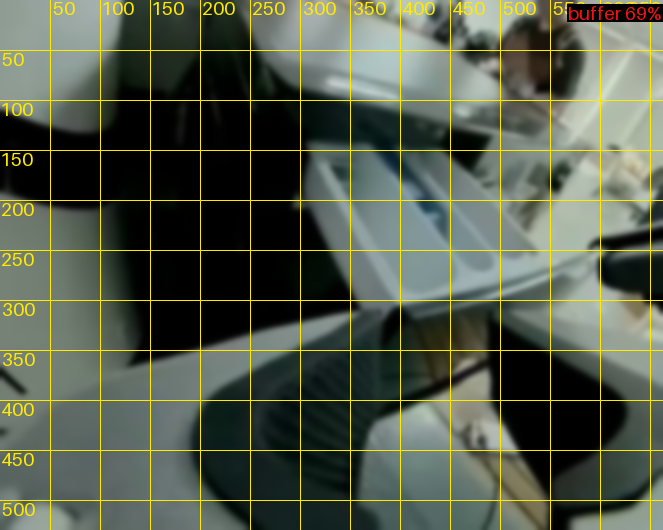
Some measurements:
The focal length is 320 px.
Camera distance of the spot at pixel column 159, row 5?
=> roughly 44.8 inches
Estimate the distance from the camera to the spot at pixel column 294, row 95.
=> roughly 7.4 inches
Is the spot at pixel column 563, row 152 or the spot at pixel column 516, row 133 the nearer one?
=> the spot at pixel column 516, row 133
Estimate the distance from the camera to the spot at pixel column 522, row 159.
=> roughly 13.3 inches
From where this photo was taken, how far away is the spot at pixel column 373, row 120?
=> roughly 8.8 inches
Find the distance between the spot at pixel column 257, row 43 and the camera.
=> roughly 8.5 inches
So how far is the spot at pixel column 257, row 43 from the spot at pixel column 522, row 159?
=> roughly 12.9 inches
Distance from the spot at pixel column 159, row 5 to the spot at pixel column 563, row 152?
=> roughly 65.8 inches
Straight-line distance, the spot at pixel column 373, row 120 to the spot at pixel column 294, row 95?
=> roughly 2.5 inches
